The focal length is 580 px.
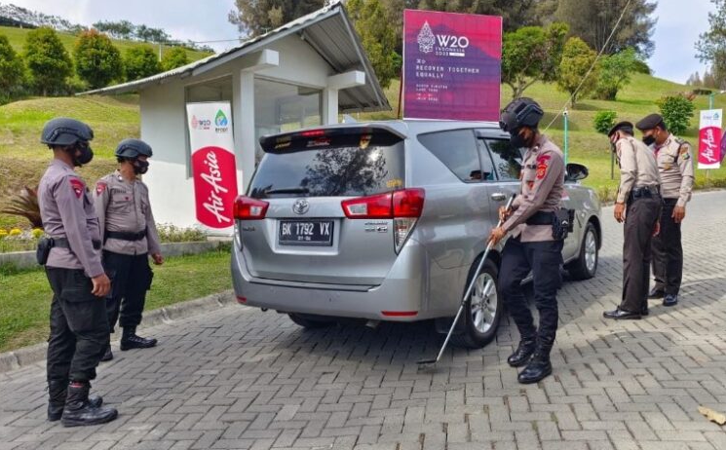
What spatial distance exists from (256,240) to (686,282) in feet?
17.9

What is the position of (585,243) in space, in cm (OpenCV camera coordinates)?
(276, 24, 727)

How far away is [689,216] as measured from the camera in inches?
580

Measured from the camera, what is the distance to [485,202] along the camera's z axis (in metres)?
4.81

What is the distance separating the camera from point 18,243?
32.1ft

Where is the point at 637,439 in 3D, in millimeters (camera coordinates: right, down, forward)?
(1475, 1153, 3137)

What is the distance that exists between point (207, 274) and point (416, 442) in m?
5.40

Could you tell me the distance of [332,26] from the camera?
10926mm

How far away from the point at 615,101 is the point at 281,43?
46.9 meters

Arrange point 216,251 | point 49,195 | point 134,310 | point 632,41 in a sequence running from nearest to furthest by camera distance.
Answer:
point 49,195 → point 134,310 → point 216,251 → point 632,41

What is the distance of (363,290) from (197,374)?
5.16ft

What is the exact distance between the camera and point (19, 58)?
32413 mm

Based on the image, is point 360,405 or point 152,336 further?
point 152,336

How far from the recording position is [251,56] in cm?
994

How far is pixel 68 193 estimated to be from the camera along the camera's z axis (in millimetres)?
3436

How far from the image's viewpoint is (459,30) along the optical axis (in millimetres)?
13303

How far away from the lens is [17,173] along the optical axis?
15.6 meters

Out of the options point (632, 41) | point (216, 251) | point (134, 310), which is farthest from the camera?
point (632, 41)

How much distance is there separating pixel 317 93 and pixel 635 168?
8144 millimetres

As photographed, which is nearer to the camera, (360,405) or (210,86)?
(360,405)

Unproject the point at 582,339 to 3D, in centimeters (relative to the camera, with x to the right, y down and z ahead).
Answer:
(188, 98, 500)

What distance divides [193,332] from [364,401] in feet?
8.43

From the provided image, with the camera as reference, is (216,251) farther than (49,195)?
Yes
